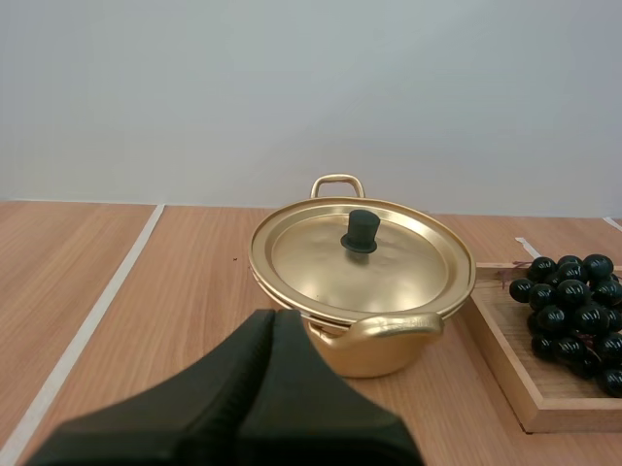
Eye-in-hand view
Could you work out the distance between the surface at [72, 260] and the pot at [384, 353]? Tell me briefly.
Estimated: 31.3 cm.

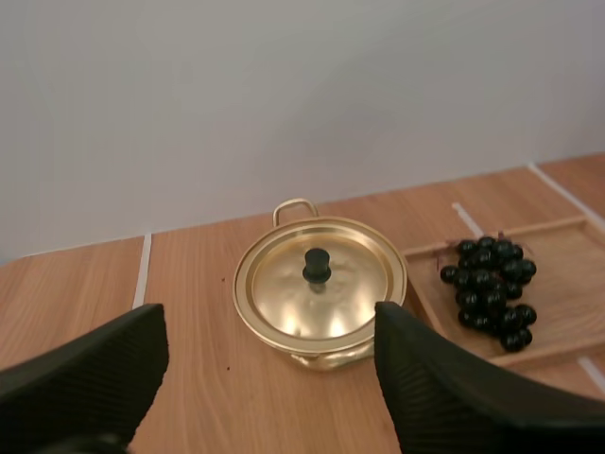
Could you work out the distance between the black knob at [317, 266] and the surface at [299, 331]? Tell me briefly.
Estimated: 6.0 cm.

